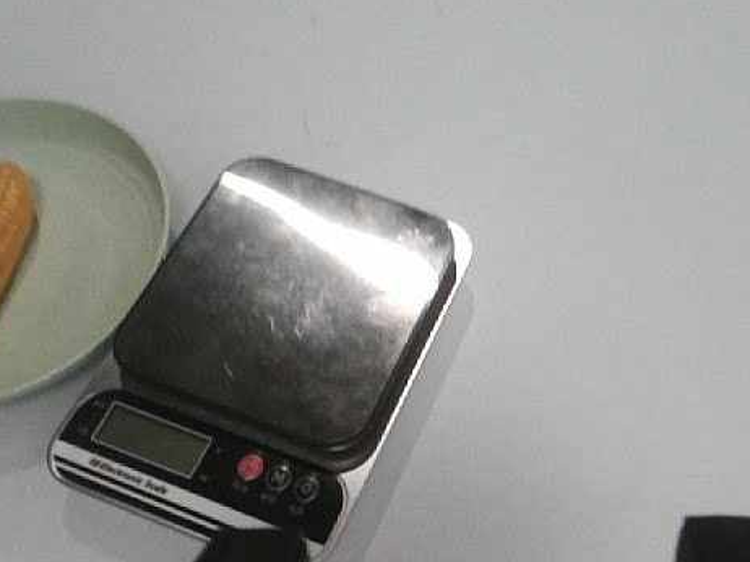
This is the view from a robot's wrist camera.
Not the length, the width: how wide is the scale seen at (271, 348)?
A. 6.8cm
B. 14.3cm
B. 14.3cm
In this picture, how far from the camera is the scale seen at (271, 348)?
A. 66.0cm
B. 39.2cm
B. 39.2cm
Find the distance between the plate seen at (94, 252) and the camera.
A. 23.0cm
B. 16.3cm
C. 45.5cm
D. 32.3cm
C. 45.5cm
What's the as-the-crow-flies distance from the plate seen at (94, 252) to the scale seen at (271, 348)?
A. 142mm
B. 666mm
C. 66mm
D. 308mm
A. 142mm
